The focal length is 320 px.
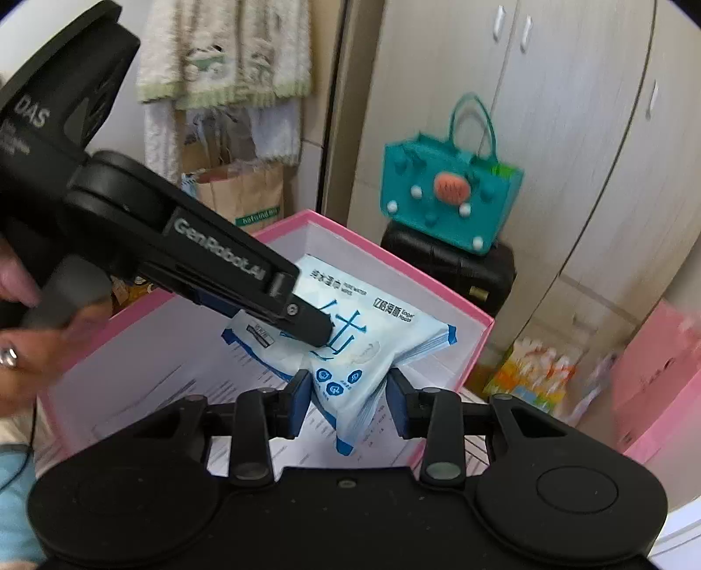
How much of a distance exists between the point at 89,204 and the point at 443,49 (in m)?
0.905

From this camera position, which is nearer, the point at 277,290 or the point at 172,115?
the point at 277,290

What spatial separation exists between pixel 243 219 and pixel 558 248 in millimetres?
1035

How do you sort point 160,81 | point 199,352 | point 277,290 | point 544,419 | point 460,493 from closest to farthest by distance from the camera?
point 460,493, point 544,419, point 277,290, point 199,352, point 160,81

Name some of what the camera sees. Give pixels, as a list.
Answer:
- pink box (472, 345)

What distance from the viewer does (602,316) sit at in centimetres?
78.7

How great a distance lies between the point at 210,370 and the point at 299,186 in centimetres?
114.2

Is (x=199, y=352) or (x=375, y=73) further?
(x=375, y=73)

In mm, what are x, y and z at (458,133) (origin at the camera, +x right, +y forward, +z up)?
(299, 753, 455)

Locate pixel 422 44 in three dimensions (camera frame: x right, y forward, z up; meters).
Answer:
(0.201, 0.645, 0.684)

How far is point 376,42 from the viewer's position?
0.789m

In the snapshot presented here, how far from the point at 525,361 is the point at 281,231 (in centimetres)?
95.1

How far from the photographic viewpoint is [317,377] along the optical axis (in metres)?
0.140

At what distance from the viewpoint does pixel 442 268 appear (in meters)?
0.765

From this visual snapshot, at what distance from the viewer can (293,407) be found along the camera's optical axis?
0.104 m

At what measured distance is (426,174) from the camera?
26.82 inches

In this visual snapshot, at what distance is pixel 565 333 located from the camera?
2.940ft

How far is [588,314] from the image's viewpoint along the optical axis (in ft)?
2.671
